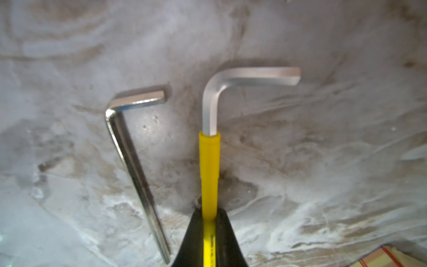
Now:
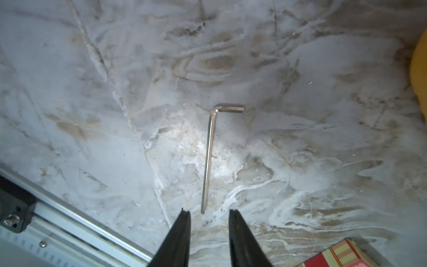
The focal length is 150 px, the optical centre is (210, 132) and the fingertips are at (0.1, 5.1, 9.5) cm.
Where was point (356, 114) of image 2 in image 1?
[398, 47]
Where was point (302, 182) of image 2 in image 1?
[308, 190]
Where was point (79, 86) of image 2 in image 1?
out of view
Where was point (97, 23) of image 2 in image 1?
out of view
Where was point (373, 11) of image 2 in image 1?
out of view
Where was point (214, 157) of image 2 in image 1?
[152, 187]
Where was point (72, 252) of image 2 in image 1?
out of view
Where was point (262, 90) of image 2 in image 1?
[191, 42]
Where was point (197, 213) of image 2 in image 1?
[161, 262]
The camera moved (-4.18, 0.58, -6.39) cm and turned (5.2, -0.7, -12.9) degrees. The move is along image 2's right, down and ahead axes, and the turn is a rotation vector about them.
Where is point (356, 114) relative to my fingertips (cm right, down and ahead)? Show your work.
In image 1: (398, 47)
Lens distortion: small
Corrected for the turn = (398, 47) rotated by (-5.2, 0.7, 12.9) degrees = (409, 105)
Parallax in x = 409 - 356 = 53 px
Pixels from centre = 409 - 210 = 199 px
Depth = (focal length * move right - pixels from centre * move ahead) / parallax = (150 * (-4.18) - 199 * (-6.39)) / 53 = (-627 - (-1271.61)) / 53 = 644.61 / 53 = 12.2 cm
Right of the camera = (x - centre x) * depth / focal length = (356 - 210) * 12.2 / 150 = 11.9 cm
Down from the camera = (y - centre y) * depth / focal length = (114 - 132) * 12.2 / 150 = -1.5 cm
Offset = (right, down, depth) - fingertips = (11.9, -1.5, 12.2) - (0.1, 5.1, 9.5) = (11.8, -6.6, 2.7) cm
Between the fingers? no
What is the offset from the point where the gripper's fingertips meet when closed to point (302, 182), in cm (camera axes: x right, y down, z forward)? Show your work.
In image 1: (308, 190)
Lens distortion: small
Corrected for the turn = (308, 190) rotated by (-5.2, 0.7, 12.9) degrees = (297, 229)
Parallax in y = 229 - 182 = 47 px
Pixels from centre = 229 - 132 = 97 px
Depth = (focal length * move down - pixels from centre * move ahead) / parallax = (150 * 0.58 - 97 * (-6.39)) / 47 = (87 - (-619.83)) / 47 = 706.83 / 47 = 15.0 cm
Right of the camera: about 9.2 cm
Down from the camera: about 4.6 cm
Offset = (right, down, depth) - fingertips = (9.2, 4.6, 15.0) - (0.1, 5.1, 9.5) = (9.1, -0.5, 5.5) cm
Between the fingers? no
